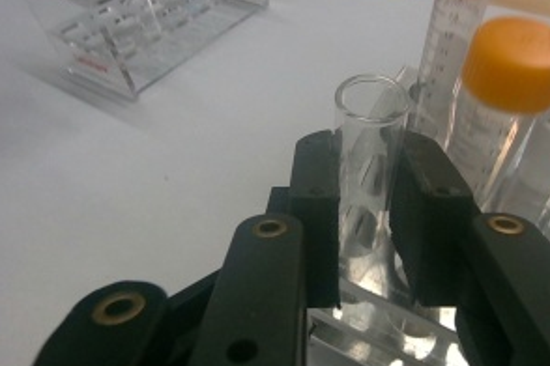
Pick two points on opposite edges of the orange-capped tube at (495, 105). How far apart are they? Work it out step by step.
Physical size ≈ 1.7 cm
Edges: (460, 86), (531, 124)
Apparent size = √((531 - 460)² + (124 - 86)²) = 81 px
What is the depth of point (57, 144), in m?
0.254
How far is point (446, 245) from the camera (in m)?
0.079
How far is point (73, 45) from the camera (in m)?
0.279
